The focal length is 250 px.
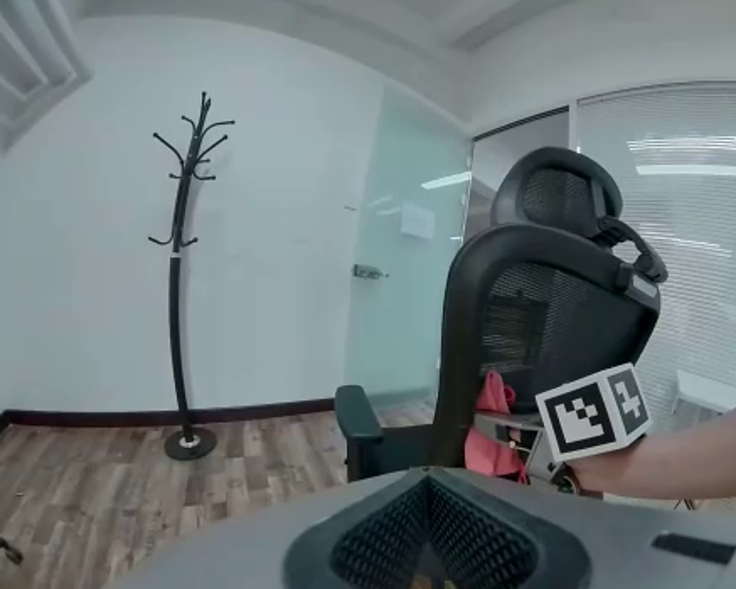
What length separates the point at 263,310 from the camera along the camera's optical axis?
1515 millimetres

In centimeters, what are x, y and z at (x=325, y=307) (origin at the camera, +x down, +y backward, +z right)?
(7.8, -165.5, -27.0)

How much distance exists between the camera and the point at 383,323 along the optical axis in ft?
5.946

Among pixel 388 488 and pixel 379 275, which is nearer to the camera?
pixel 388 488

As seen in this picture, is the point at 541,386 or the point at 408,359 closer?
the point at 541,386

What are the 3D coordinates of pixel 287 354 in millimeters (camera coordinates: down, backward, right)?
(365, -1583, -518)

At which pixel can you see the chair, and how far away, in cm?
(544,308), 26.0 cm

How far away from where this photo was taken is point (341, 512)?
64 mm

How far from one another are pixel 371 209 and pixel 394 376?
1224 millimetres

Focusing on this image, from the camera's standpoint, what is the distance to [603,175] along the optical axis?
311mm

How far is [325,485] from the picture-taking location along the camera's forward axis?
0.987 m

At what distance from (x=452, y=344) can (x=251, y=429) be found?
5.223 feet

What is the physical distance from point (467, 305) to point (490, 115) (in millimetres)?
2390

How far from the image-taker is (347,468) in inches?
20.79

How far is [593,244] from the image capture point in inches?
8.97

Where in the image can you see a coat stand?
(177, 297)

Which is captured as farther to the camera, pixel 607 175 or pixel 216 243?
pixel 216 243

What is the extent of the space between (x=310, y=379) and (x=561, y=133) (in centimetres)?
239.4

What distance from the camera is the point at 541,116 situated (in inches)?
56.71
